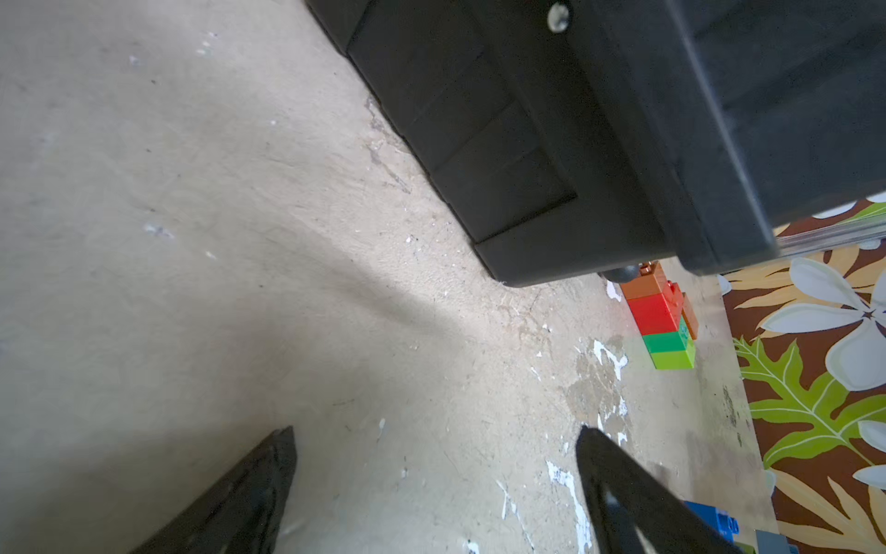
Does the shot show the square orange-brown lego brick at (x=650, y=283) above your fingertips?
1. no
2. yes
2.
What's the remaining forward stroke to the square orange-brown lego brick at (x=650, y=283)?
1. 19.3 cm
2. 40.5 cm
1.
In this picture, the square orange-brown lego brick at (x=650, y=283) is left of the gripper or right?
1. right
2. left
1.
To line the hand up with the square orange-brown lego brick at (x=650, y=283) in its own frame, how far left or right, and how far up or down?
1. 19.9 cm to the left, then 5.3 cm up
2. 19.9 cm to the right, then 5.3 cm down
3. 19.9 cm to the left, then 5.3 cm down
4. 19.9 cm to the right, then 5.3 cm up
2.
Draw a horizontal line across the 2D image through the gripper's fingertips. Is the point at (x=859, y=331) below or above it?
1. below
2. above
2.
